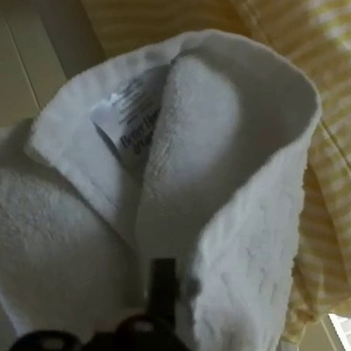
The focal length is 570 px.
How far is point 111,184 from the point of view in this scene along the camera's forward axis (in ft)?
0.719

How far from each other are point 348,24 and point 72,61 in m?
0.158

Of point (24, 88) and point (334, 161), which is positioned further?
point (24, 88)

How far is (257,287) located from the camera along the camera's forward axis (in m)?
0.190

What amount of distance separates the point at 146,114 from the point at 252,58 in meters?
0.054

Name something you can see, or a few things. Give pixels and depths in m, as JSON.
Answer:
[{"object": "white towel", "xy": [34, 234], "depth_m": 0.202}, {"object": "label", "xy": [131, 121], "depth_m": 0.246}]

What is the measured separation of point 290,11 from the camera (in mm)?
254

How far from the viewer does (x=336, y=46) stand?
0.256m

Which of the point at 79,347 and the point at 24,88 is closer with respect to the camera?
the point at 79,347

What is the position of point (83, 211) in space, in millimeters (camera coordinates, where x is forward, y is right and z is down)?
(208, -34, 13)

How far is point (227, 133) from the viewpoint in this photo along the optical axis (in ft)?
0.782

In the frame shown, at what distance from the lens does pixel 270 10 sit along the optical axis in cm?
25.6

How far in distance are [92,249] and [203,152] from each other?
2.32 inches

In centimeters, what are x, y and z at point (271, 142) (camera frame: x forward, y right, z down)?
(23.9, 4.0, -1.3)

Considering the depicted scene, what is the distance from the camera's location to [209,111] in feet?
0.791

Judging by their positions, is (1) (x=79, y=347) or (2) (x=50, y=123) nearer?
(1) (x=79, y=347)

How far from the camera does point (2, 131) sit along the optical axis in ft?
0.694

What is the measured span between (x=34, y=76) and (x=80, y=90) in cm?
80.1
